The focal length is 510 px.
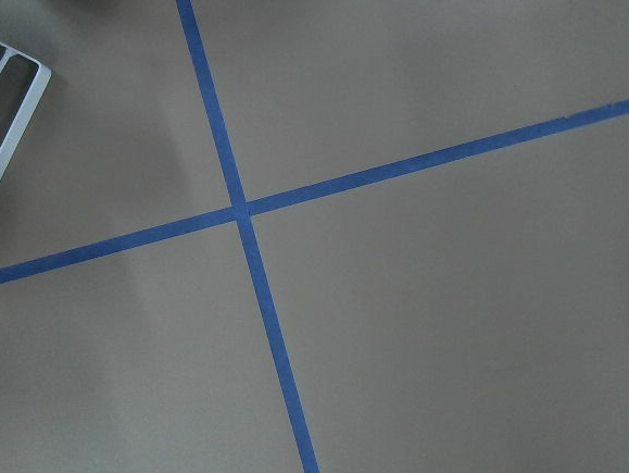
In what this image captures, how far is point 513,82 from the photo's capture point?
352mm

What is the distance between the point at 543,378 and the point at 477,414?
0.174 feet

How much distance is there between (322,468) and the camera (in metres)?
0.352

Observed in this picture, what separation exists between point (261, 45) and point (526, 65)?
185mm

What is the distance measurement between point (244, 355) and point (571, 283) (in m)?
0.234

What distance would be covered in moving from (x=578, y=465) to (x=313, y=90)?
0.322 m

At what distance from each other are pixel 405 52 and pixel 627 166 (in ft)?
0.575

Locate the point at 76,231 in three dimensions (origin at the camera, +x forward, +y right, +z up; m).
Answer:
(0.346, -0.163, 0.004)

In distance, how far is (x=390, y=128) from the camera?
351 mm

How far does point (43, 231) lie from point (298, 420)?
0.714 ft

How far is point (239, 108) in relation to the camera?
34.8 centimetres

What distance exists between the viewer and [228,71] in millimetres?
348

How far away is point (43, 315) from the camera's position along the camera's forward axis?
1.136 feet

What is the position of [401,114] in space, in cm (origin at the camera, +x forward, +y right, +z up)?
(35.1, 6.0, 8.5)

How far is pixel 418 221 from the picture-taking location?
1.153 feet

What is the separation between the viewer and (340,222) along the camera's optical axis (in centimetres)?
35.0

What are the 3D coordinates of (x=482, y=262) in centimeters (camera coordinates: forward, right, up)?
(35.3, 11.7, -1.8)

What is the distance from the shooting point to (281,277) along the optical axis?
0.350 m
